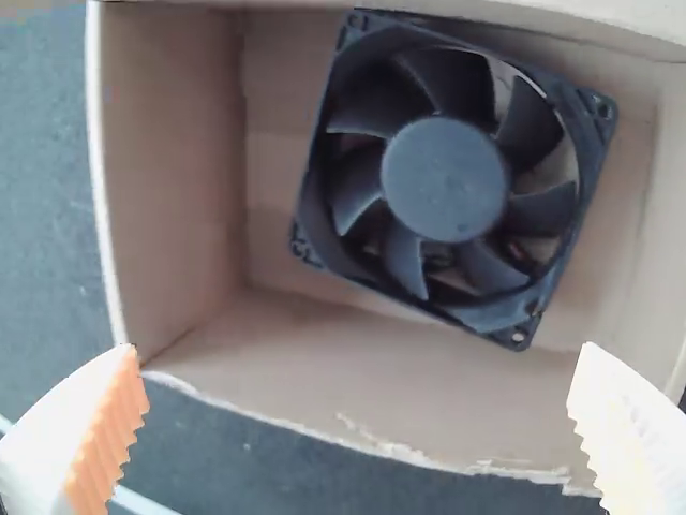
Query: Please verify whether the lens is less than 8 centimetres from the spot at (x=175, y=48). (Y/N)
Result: N
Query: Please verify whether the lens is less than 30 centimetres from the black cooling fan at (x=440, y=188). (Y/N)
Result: Y
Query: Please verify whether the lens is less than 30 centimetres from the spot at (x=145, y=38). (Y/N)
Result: Y
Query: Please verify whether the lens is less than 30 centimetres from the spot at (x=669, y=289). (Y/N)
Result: Y
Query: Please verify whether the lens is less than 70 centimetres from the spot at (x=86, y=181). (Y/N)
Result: Y
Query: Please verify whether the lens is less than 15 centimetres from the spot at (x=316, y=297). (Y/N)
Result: N
